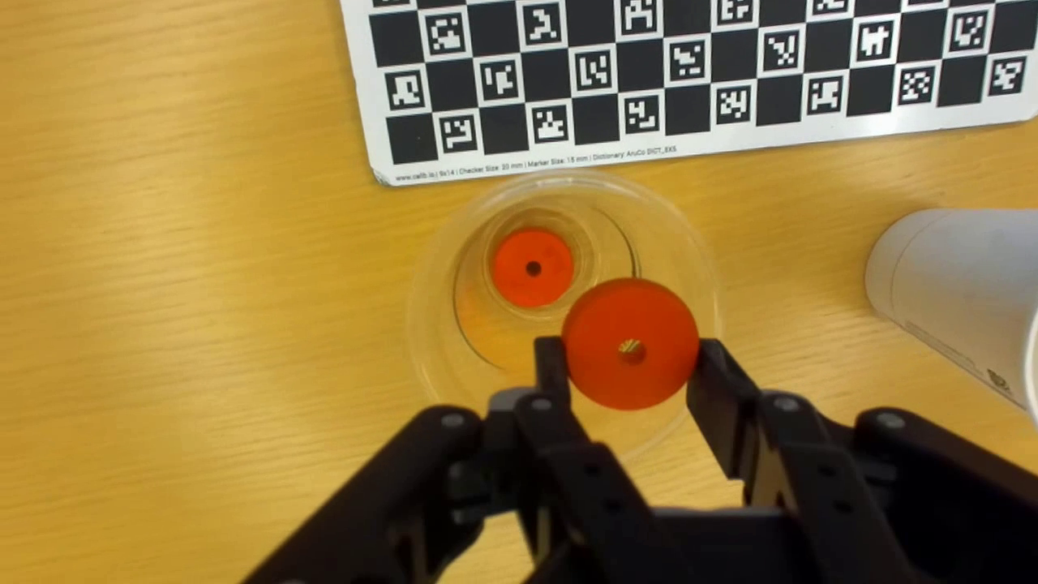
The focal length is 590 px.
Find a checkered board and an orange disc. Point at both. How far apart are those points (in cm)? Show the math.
Checkered board: at (513, 86), depth ≈ 25.4 cm
Orange disc: at (628, 327), depth ≈ 15.9 cm
Gap in the image plane ≈ 10.3 cm
Depth gap = 25.4 − 15.9 = 9.5 cm
Distance = √(gap in the image plane² + depth gap²) = √(10.3² + 9.5²) = 14.0 cm
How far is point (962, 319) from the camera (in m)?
0.22
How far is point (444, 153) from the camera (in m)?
0.26
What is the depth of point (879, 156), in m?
0.28
